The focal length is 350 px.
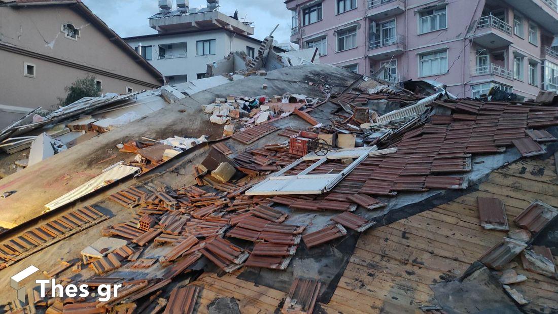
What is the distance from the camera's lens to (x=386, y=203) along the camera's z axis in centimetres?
543

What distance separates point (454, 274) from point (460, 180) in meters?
1.72

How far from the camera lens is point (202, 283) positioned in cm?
500

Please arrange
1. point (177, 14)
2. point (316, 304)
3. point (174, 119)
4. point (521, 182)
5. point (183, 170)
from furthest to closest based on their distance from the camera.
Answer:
point (177, 14) → point (174, 119) → point (183, 170) → point (521, 182) → point (316, 304)

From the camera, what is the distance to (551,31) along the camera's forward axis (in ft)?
84.5

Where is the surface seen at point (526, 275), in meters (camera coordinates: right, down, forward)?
(2.85, 1.37, 4.03)

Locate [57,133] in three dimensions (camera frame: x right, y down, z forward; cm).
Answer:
(-863, -93, 1359)

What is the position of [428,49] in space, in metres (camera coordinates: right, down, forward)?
(9.77, -6.98, 22.78)

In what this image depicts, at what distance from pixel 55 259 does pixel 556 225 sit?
8.41m

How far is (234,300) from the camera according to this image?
457 cm

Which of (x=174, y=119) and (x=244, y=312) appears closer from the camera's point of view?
(x=244, y=312)

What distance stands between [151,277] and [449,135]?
247 inches

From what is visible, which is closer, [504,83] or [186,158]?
[186,158]

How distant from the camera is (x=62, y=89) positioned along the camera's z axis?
62.7 feet

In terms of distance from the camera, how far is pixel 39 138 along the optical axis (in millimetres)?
12172

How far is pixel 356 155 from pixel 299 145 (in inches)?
79.6

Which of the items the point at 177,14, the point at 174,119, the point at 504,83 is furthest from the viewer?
the point at 177,14

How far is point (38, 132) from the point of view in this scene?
44.5 ft

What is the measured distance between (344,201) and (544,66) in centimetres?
2717

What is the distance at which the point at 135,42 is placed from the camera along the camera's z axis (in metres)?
33.2

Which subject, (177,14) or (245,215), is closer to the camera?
(245,215)

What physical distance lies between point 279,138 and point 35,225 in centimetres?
685

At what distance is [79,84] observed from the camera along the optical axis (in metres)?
19.0
